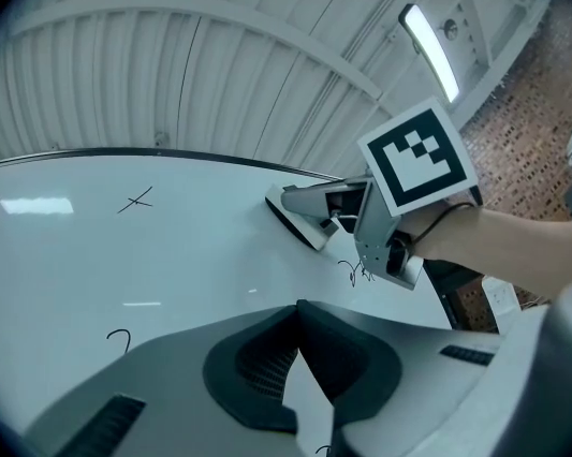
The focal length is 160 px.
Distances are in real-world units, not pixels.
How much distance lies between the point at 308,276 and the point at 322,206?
0.09m

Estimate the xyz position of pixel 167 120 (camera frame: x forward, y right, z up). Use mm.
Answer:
(962, -921, 826)

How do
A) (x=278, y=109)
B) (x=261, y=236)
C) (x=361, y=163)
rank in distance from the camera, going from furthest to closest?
(x=361, y=163) → (x=278, y=109) → (x=261, y=236)

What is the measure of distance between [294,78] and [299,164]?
0.90 metres

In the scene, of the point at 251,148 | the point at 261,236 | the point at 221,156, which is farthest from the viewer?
the point at 251,148

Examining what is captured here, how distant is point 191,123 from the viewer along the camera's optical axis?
1.06 m

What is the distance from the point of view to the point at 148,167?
0.18 meters

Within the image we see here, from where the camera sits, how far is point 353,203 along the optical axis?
133 mm

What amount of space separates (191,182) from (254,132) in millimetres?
1372

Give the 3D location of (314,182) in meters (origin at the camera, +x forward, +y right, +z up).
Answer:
(0.327, 0.060, 0.096)

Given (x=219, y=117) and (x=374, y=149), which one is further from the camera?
(x=219, y=117)

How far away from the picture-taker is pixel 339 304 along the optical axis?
0.18m

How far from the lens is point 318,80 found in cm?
102.8

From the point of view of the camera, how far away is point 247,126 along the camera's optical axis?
123.7 cm

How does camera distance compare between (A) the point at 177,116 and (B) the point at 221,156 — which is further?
(A) the point at 177,116

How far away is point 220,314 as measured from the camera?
131 millimetres

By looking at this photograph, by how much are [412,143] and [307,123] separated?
1601 millimetres

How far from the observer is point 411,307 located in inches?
9.13

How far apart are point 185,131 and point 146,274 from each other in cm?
144.8

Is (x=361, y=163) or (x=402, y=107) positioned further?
(x=361, y=163)

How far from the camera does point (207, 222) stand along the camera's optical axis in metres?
0.18

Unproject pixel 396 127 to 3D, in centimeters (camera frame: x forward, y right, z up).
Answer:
(7.9, 6.9, 6.4)

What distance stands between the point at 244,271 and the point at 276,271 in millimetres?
36
